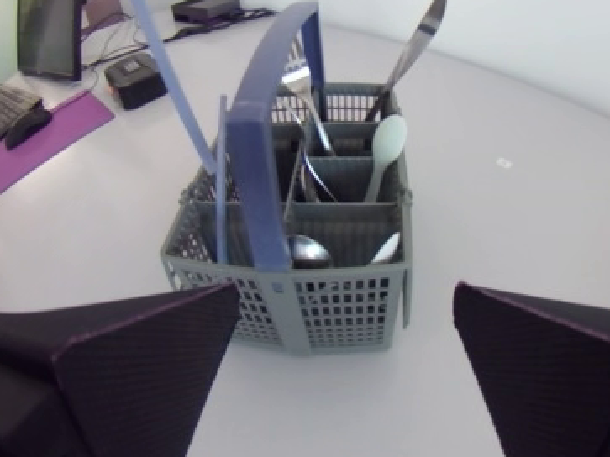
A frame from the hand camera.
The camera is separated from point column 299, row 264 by 0.218 meters.
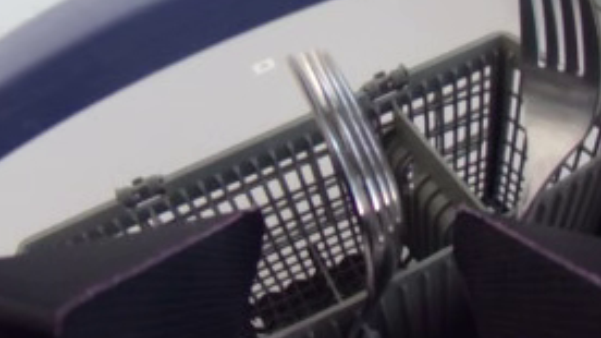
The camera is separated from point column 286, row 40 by 0.423 meters.
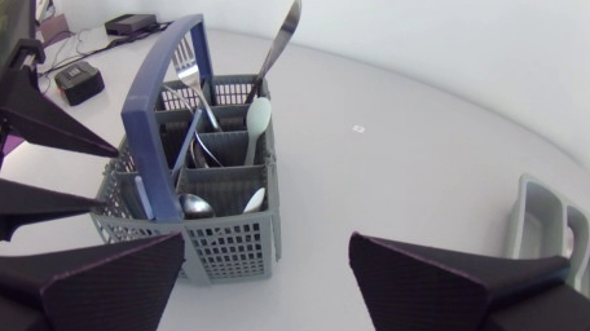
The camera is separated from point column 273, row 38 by 0.786 meters.
